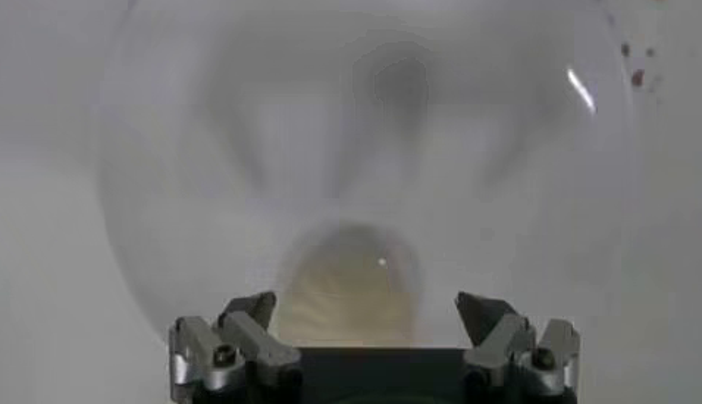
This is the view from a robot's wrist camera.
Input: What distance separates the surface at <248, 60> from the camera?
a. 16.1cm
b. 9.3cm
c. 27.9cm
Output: c. 27.9cm
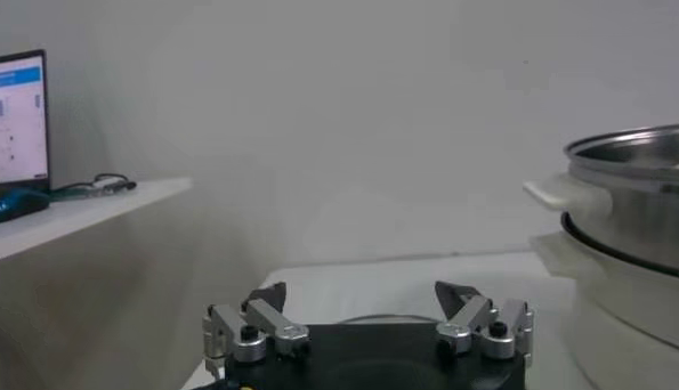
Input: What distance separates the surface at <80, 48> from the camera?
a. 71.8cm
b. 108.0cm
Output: a. 71.8cm
